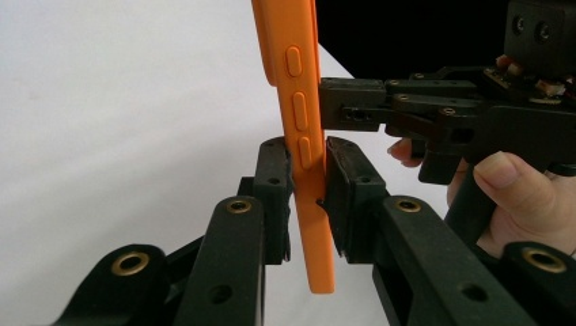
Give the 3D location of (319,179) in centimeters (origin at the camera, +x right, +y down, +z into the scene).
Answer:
(1.3, 0.7, 11.5)

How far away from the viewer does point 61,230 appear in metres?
0.19

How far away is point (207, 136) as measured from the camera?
285mm

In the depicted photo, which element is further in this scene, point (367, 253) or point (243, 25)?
point (243, 25)

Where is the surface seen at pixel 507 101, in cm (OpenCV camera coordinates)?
(10.3, -2.9, 13.7)

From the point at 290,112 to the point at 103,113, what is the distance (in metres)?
0.21

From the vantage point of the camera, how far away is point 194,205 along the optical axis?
239mm

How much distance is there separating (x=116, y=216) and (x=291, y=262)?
0.459 ft

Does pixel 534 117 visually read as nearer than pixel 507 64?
Yes

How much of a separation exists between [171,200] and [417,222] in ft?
0.67

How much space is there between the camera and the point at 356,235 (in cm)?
8.3

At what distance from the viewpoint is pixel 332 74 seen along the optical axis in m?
0.47

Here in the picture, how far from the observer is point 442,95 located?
0.16 meters

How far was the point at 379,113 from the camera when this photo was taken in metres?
0.15

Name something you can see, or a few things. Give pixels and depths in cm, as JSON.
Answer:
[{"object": "case", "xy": [299, 102], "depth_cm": 10.2}]

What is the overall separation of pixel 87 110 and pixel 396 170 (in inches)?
14.05

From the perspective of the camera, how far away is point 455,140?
0.444ft

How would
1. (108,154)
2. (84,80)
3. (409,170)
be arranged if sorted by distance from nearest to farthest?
(108,154) < (84,80) < (409,170)
